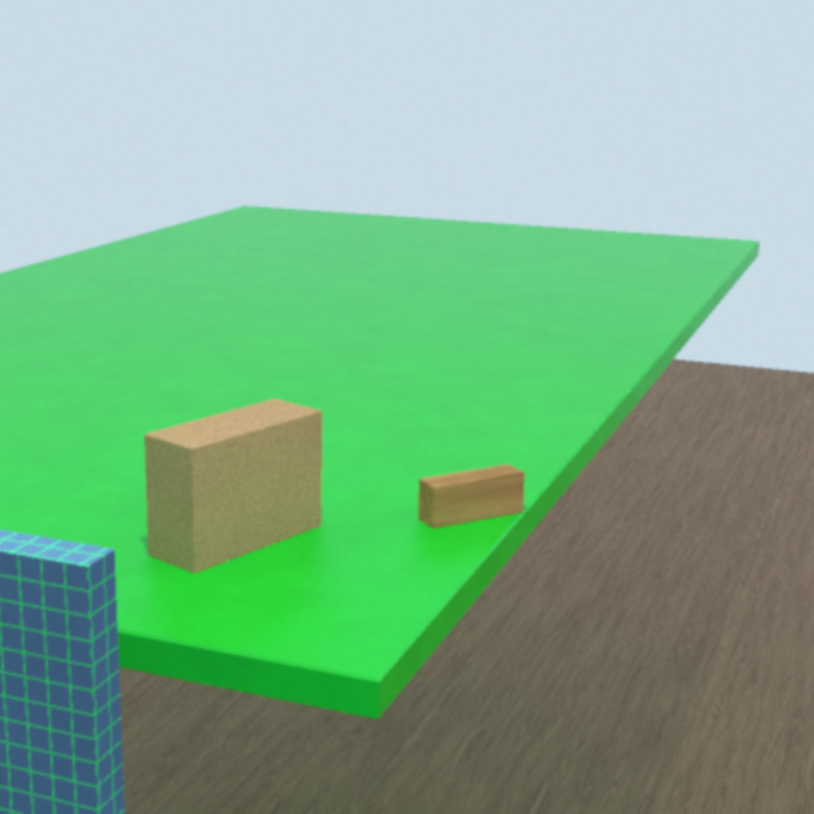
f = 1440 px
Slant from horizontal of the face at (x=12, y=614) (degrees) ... 90 degrees
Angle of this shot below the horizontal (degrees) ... 16 degrees
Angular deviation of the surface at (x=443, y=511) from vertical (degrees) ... 0 degrees
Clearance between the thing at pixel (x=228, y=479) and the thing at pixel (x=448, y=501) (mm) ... 82 millimetres
